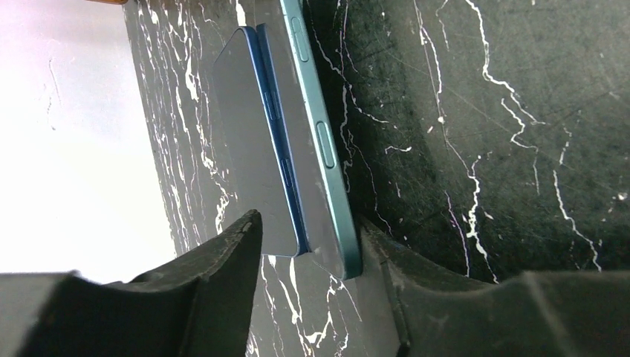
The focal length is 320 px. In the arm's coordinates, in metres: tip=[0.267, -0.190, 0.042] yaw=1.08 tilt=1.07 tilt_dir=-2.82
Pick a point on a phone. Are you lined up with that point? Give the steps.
Phone: at (258, 178)
Going straight down, the gripper lands at: (342, 210)
Error right in the image ≈ -0.074 m
Error up in the image ≈ 0.005 m
Image right, in the arm's axes = (cos(yaw), sin(yaw)) = (cos(1.08), sin(1.08)) = (0.471, 0.882)
Image up, in the arm's axes = (-sin(yaw), cos(yaw)) = (-0.882, 0.471)
Move = error right · image right + error up · image up = -0.074 · (0.471, 0.882) + 0.005 · (-0.882, 0.471) = (-0.039, -0.063) m
Goal = tip + move = (0.267, -0.190) + (-0.039, -0.063) = (0.228, -0.253) m
Length of the move = √((-0.039)² + (-0.063)²) = 0.074 m
Lined up (within 0.02 m)? 0.074 ≥ 0.02, so no
